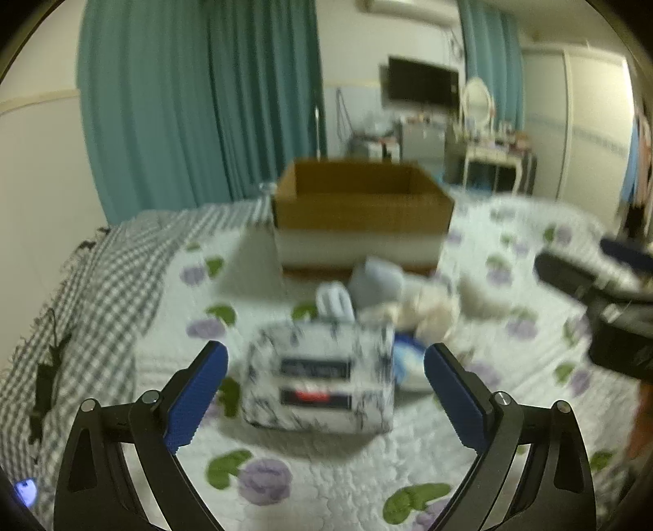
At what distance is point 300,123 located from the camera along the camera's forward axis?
1.894 metres

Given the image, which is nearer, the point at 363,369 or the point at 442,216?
the point at 363,369

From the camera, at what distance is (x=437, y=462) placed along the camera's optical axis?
14.3 cm

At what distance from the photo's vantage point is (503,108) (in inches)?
66.28

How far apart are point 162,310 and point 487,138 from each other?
260.2 cm

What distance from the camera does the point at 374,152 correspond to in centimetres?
164.6

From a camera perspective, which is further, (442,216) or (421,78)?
(421,78)

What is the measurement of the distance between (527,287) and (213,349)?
408 mm

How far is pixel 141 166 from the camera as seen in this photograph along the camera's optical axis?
0.799 m

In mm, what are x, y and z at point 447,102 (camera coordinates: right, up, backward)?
(1141, 1588, -1718)

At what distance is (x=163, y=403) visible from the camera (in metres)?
0.061

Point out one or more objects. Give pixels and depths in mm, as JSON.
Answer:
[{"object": "floral tissue pack", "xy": [320, 386], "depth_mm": 165}]

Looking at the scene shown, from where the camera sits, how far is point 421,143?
1.656 metres

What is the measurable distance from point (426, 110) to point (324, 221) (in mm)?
2288

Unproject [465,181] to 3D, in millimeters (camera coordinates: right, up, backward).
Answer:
(1240, 815, -1836)

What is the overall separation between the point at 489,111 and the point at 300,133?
6.329 ft

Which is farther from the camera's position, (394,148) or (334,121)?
(334,121)

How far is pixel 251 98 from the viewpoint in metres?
1.692
